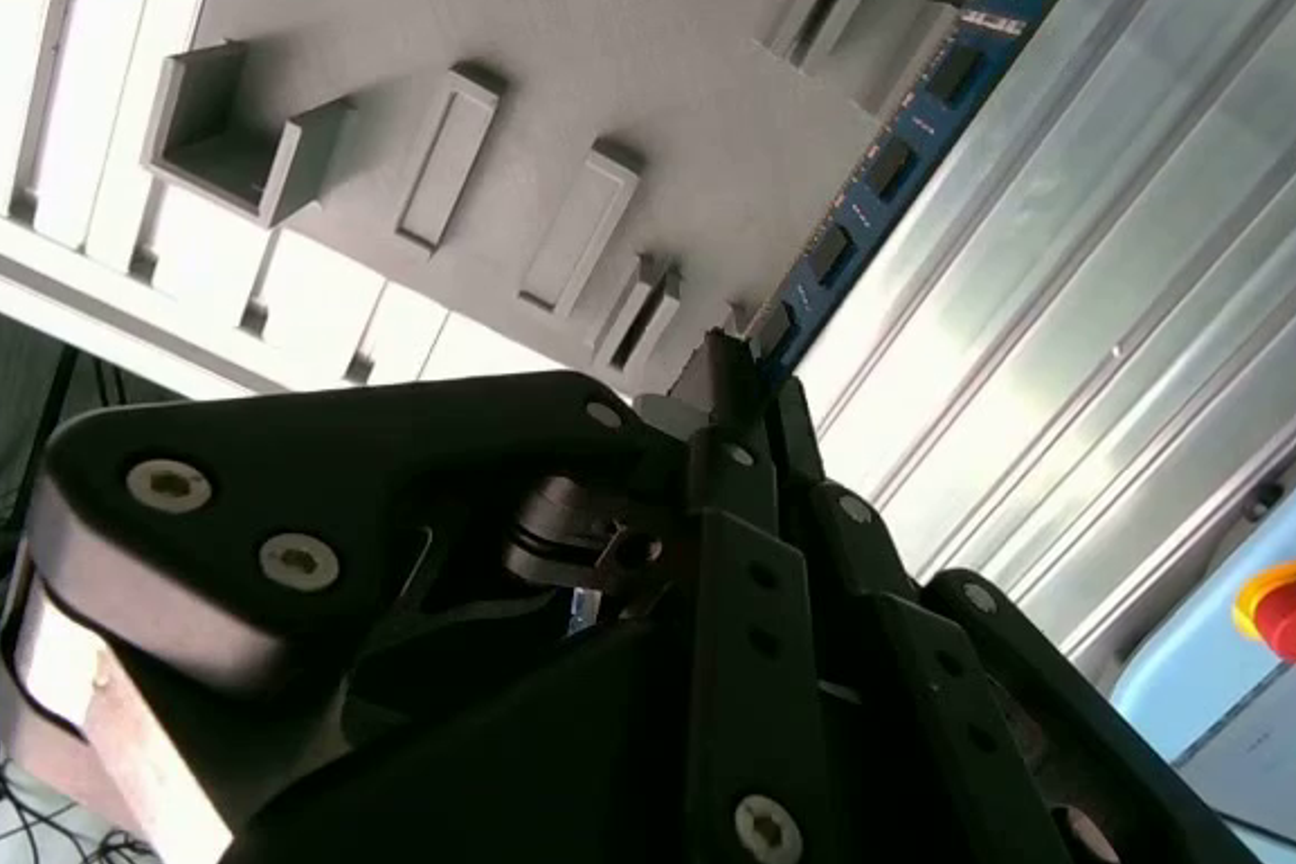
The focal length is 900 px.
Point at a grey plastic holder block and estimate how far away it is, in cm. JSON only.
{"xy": [583, 223], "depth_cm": 28.4}
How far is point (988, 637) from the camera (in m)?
0.119
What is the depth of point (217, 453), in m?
0.081
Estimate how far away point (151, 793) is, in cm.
7.2
